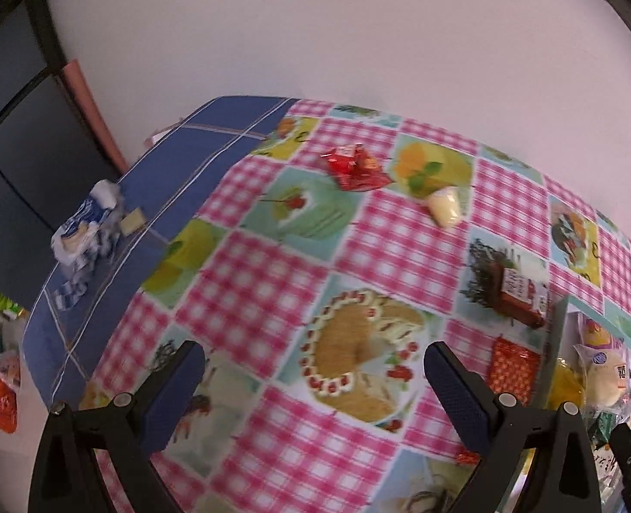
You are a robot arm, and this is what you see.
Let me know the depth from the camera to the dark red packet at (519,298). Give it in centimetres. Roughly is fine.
20 cm.
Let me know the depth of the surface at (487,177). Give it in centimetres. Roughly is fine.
30 cm.
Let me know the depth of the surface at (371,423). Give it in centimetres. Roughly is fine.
18 cm.
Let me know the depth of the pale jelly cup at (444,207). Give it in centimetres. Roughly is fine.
25 cm.
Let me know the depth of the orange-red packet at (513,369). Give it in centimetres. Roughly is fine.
18 cm.
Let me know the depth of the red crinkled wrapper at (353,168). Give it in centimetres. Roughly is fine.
28 cm.
